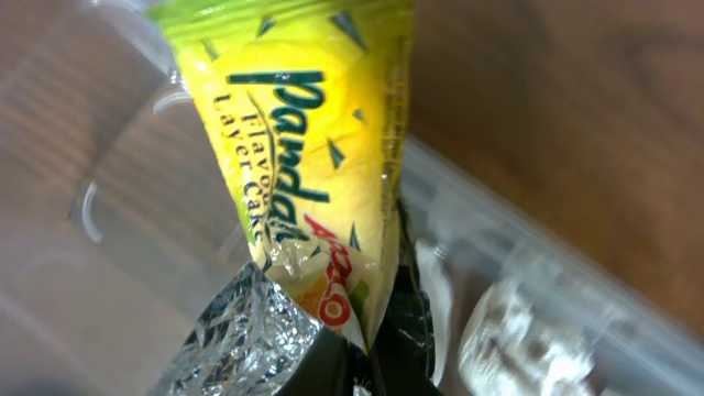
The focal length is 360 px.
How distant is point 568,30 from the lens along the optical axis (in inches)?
8.48

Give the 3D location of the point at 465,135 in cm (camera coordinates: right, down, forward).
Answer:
(6.5, -3.7, 21.0)

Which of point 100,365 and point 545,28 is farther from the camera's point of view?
point 545,28

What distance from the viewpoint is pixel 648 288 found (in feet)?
0.663

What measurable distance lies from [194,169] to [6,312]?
12.8 cm

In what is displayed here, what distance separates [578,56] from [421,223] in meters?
0.140

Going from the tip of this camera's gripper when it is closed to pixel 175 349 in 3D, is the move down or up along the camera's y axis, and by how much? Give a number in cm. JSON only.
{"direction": "down", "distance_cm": 4.9}

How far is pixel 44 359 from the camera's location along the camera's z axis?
0.193 meters

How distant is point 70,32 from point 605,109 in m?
0.324

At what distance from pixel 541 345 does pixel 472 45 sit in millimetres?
168

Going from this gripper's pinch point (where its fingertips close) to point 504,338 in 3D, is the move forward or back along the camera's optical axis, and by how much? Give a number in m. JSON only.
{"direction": "forward", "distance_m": 0.062}

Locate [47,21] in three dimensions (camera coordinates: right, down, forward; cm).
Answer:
(-18.5, -10.7, 21.3)

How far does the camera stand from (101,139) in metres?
0.206

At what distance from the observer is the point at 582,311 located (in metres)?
0.200

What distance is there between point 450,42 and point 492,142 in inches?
2.59

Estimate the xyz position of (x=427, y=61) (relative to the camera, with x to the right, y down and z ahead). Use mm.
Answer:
(44, -83, 214)

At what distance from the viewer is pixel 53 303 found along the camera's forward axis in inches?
7.73

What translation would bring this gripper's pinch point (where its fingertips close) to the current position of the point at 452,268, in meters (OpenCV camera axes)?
(0.056, 0.006, 0.106)

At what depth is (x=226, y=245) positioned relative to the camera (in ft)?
0.659

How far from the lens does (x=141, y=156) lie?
206 millimetres

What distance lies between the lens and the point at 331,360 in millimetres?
65

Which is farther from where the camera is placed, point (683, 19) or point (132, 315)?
point (683, 19)

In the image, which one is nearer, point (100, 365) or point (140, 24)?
point (100, 365)

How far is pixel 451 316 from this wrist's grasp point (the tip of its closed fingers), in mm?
121
